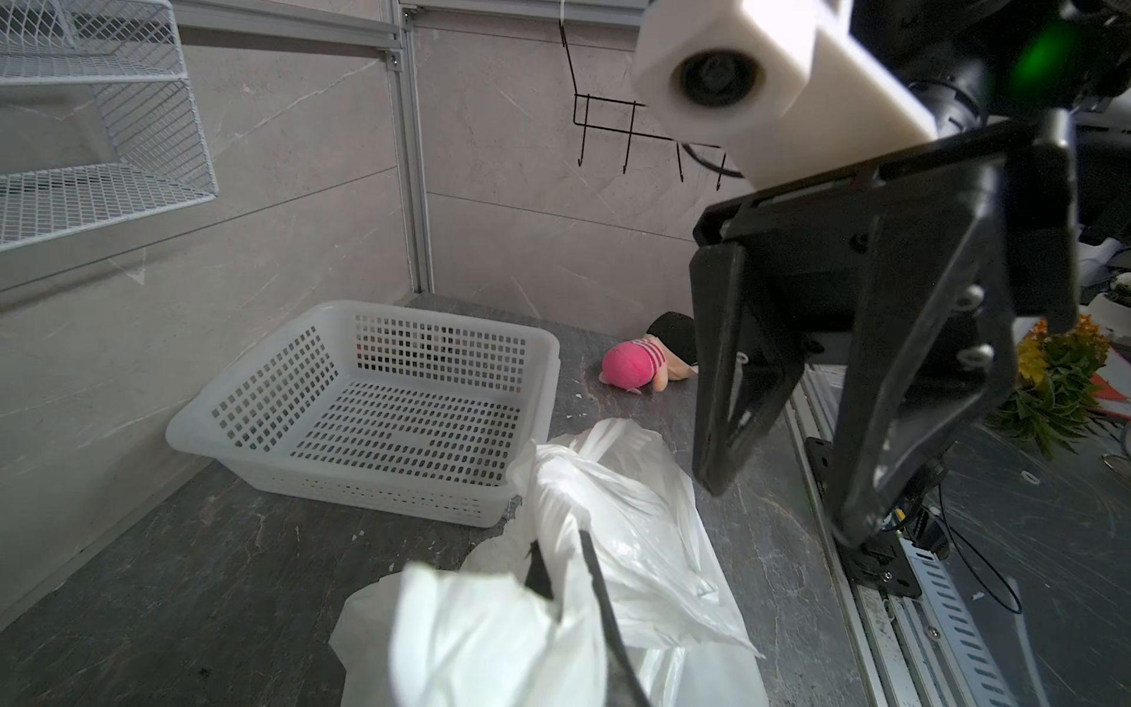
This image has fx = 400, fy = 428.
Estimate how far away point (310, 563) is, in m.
0.38
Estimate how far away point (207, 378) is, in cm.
48.7
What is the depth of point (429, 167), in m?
0.76
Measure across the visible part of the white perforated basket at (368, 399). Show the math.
Physical size ≈ 37.1 cm
Edge pixels: (215, 378), (547, 434)
Size in pixels = sqrt((547 - 215)^2 + (434 - 378)^2) = 337 px
